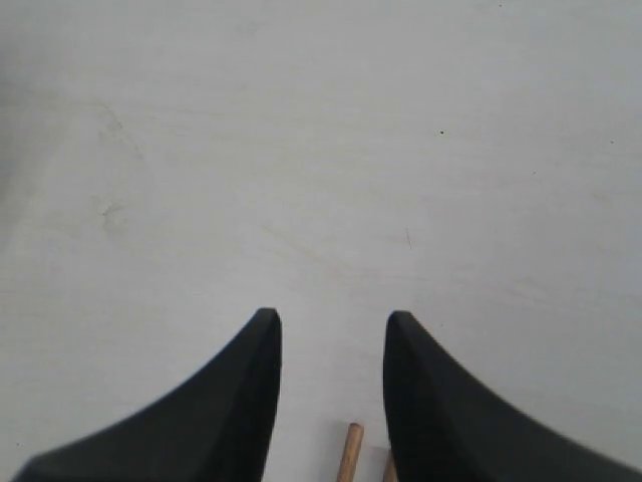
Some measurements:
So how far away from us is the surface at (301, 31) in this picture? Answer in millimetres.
Estimated at 331 mm.
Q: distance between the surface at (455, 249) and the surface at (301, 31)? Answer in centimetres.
Estimated: 17.7 cm.
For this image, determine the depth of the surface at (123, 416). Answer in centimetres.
Its depth is about 25.3 cm.
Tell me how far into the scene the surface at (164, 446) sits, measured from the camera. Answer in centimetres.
Roughly 6.0 cm from the viewpoint.
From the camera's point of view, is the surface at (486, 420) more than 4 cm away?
yes
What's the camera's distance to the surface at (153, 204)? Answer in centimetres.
I'd say 29.5 cm.
